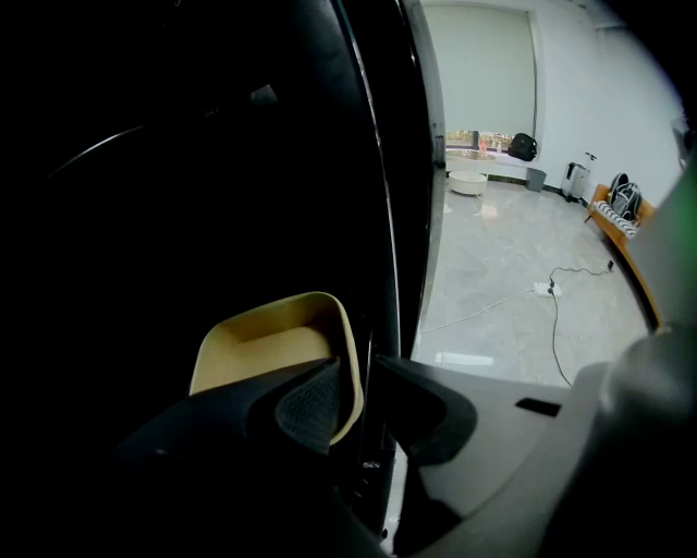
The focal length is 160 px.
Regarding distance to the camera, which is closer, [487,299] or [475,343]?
[475,343]

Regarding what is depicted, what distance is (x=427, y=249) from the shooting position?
0.159 m

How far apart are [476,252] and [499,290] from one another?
14.09 inches

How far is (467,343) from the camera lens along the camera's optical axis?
0.700 meters

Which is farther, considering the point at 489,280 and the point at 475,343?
the point at 489,280

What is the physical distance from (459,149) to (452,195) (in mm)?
948

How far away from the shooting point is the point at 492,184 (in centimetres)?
168.3

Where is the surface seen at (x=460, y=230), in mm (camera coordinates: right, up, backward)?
(936, 411, -1240)

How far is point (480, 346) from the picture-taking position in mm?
669

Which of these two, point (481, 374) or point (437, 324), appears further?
point (437, 324)

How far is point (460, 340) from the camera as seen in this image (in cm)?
72.4

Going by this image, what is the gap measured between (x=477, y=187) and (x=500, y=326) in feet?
5.269

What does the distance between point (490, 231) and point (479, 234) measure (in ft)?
0.432

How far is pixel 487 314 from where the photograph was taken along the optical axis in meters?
0.754

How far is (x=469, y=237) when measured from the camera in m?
1.165

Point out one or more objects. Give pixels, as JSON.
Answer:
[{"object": "container", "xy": [267, 350]}]

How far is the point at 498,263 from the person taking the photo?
935 mm

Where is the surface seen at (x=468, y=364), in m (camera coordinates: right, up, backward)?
(0.565, -0.416, -0.640)
